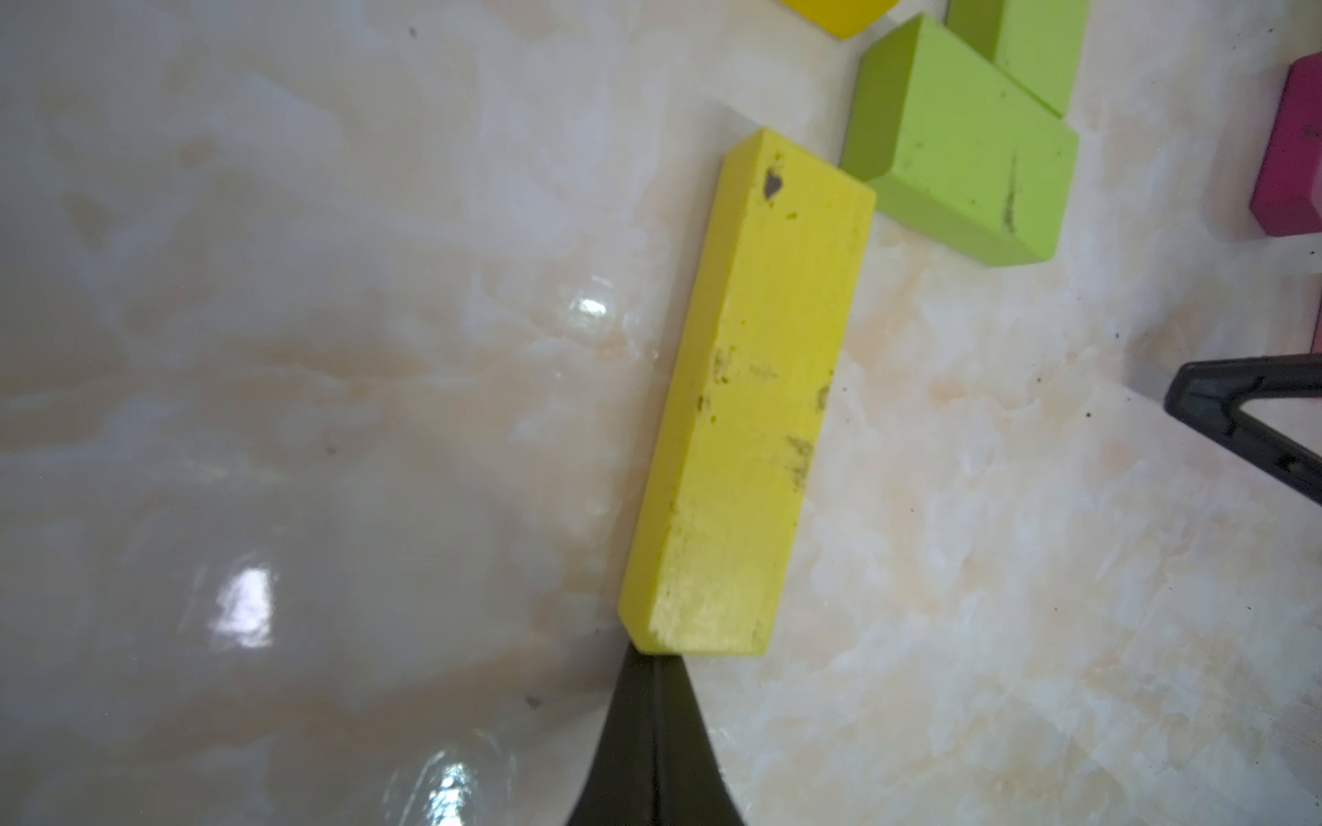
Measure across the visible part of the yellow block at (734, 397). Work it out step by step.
Physical size ≈ 2.9 cm
Edges: (672, 383), (822, 419)
Size in the image = √((822 − 672)² + (419 − 383)²) = 154 px
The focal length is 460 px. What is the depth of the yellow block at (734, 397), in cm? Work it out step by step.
Depth = focal length × physical size / size in the image = 460 × 2.9 / 154 = 8.7 cm
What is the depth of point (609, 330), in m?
0.09
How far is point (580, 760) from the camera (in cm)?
9.7
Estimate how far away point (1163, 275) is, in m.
0.17
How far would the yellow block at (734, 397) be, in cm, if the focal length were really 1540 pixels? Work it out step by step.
Depth = focal length × physical size / size in the image = 1540 × 2.9 / 154 = 29.0 cm
